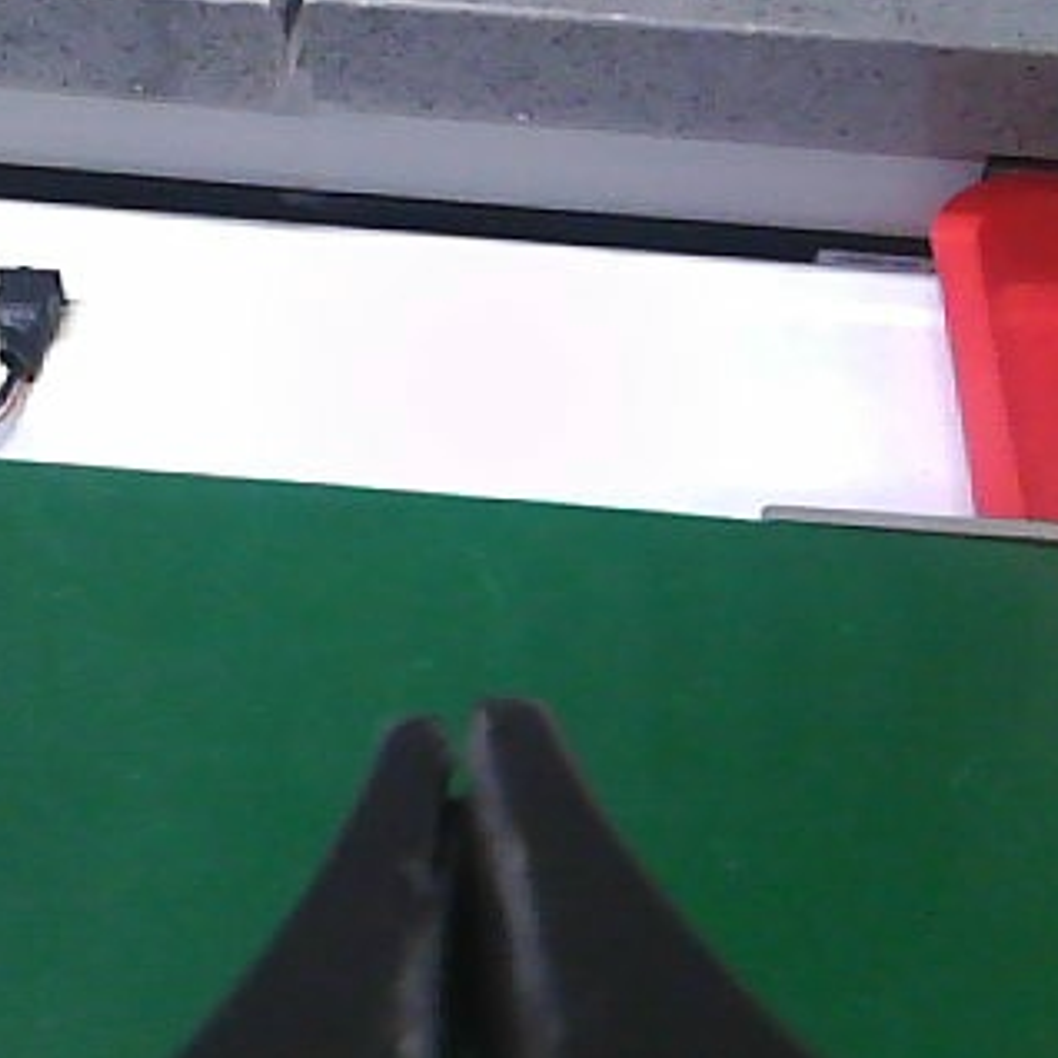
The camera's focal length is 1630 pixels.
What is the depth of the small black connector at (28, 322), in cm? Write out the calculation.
True size ≈ 3.8 cm
Endpoints: (28, 267), (28, 380)
Size in pixels = 380 - 267 = 113 px
Distance from the camera = focal length × true size / size in pixels = 1630 × 3.8 / 113 = 54.8 cm
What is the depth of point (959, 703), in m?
0.350
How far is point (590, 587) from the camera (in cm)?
37.0
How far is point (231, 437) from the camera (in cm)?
49.7
